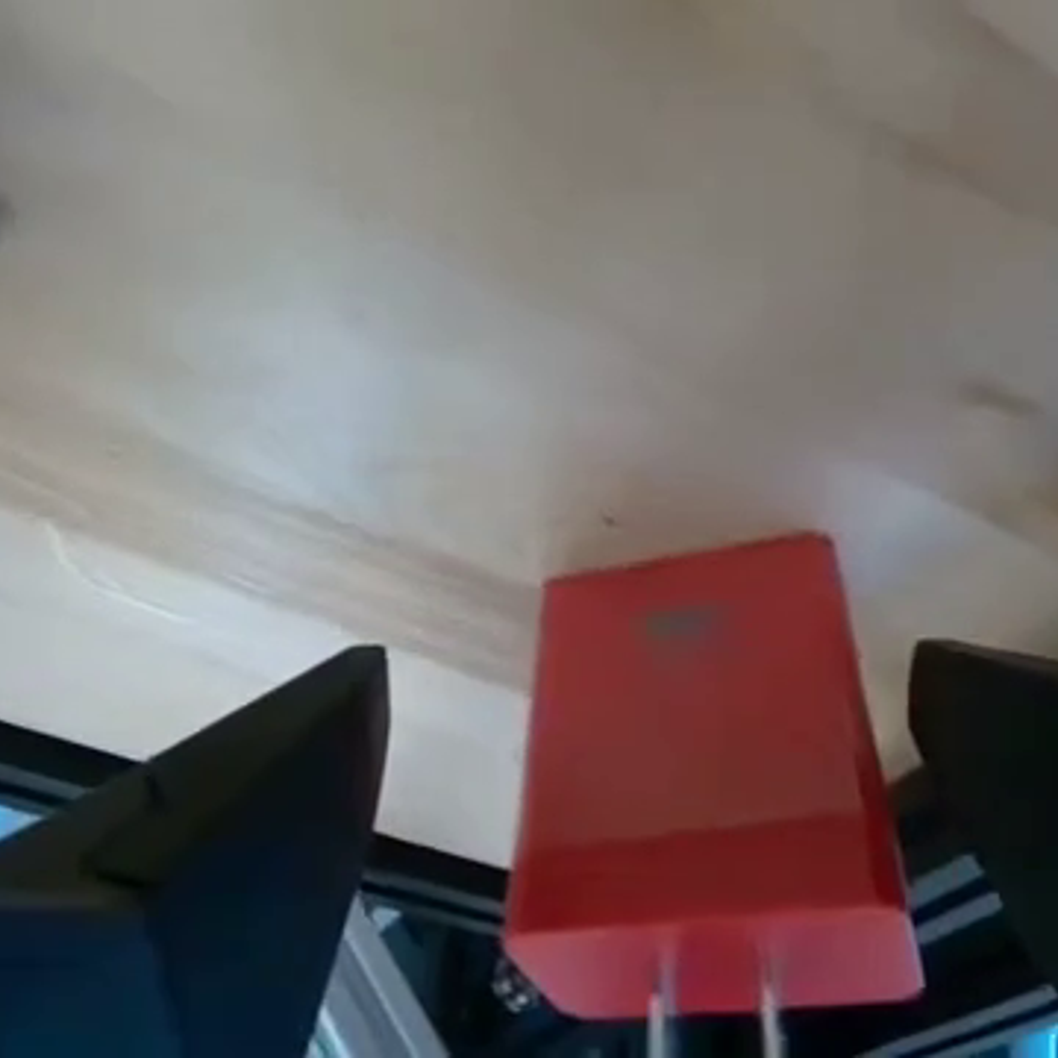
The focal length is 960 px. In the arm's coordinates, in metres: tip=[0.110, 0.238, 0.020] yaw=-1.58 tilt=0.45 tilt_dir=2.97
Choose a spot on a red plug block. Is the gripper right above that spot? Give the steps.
Red plug block: at (703, 868)
Going straight down, the gripper lands at: (667, 483)
Offset right in the image ≈ 0.006 m
Offset up in the image ≈ -0.014 m
Image right, in the arm's axes = (cos(yaw), sin(yaw)) = (cos(-1.58), sin(-1.58)) = (-0.009, -1.000)
Image up, in the arm's axes = (-sin(yaw), cos(yaw)) = (1.000, -0.009)
Move = offset right × image right + offset up × image up = 0.006 × (-0.009, -1.000) + (-0.014) × (1.000, -0.009) = (-0.014, -0.006) m
Goal = tip + move = (0.110, 0.238) + (-0.014, -0.006) = (0.096, 0.232) m
Distance to move = √((-0.014)² + (-0.006)²) = 0.015 m
Lined up (within 0.02 m)? 0.015 < 0.02, so yes
